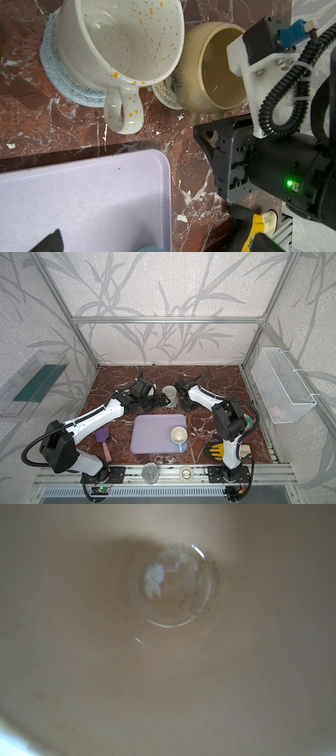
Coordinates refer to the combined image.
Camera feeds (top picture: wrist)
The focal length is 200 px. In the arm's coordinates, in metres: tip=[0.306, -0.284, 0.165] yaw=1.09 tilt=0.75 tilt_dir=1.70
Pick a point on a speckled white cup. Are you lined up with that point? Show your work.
Speckled white cup: pixel (125, 28)
Where the gripper would land, going straight down: (70, 175)
Offset right in the image ≈ 0.059 m
Offset up in the image ≈ 0.154 m
Image right, in the arm's axes = (cos(yaw), sin(yaw)) = (cos(1.09), sin(1.09)) = (0.462, 0.887)
Image up, in the arm's axes = (-sin(yaw), cos(yaw)) = (-0.887, 0.462)
Move = offset right × image right + offset up × image up = 0.059 × (0.462, 0.887) + 0.154 × (-0.887, 0.462) = (-0.109, 0.123) m
New position = tip + move = (0.306, -0.284) + (-0.109, 0.123) = (0.197, -0.161) m
Distance to move = √((-0.109)² + 0.123²) = 0.164 m
Lined up (within 0.02 m)? 0.164 ≥ 0.02, so no
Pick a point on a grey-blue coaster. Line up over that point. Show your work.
Grey-blue coaster: pixel (59, 79)
Where the gripper would land, going straight down: (70, 175)
Offset right in the image ≈ -0.008 m
Offset up in the image ≈ 0.095 m
Image right, in the arm's axes = (cos(yaw), sin(yaw)) = (cos(1.09), sin(1.09)) = (0.462, 0.887)
Image up, in the arm's axes = (-sin(yaw), cos(yaw)) = (-0.887, 0.462)
Move = offset right × image right + offset up × image up = -0.008 × (0.462, 0.887) + 0.095 × (-0.887, 0.462) = (-0.088, 0.037) m
New position = tip + move = (0.306, -0.284) + (-0.088, 0.037) = (0.218, -0.247) m
Distance to move = √((-0.088)² + 0.037²) = 0.095 m
Lined up before moving (within 0.02 m)? 0.095 ≥ 0.02, so no
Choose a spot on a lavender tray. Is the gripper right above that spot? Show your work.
Lavender tray: pixel (14, 215)
Where the gripper would land, going straight down: (70, 175)
Offset right in the image ≈ -0.050 m
Offset up in the image ≈ -0.027 m
Image right, in the arm's axes = (cos(yaw), sin(yaw)) = (cos(1.09), sin(1.09)) = (0.462, 0.887)
Image up, in the arm's axes = (-sin(yaw), cos(yaw)) = (-0.887, 0.462)
Move = offset right × image right + offset up × image up = -0.050 × (0.462, 0.887) + (-0.027) × (-0.887, 0.462) = (0.001, -0.057) m
New position = tip + move = (0.306, -0.284) + (0.001, -0.057) = (0.307, -0.341) m
Distance to move = √(0.001² + (-0.057)²) = 0.057 m
Lined up (within 0.02 m)? 0.057 ≥ 0.02, so no
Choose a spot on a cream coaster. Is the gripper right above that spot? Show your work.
Cream coaster: pixel (163, 98)
Where the gripper would land, going straight down: (70, 175)
Offset right in the image ≈ 0.127 m
Offset up in the image ≈ 0.084 m
Image right, in the arm's axes = (cos(yaw), sin(yaw)) = (cos(1.09), sin(1.09)) = (0.462, 0.887)
Image up, in the arm's axes = (-sin(yaw), cos(yaw)) = (-0.887, 0.462)
Move = offset right × image right + offset up × image up = 0.127 × (0.462, 0.887) + 0.084 × (-0.887, 0.462) = (-0.016, 0.151) m
New position = tip + move = (0.306, -0.284) + (-0.016, 0.151) = (0.290, -0.133) m
Distance to move = √((-0.016)² + 0.151²) = 0.152 m
Lined up (within 0.02 m)? 0.152 ≥ 0.02, so no
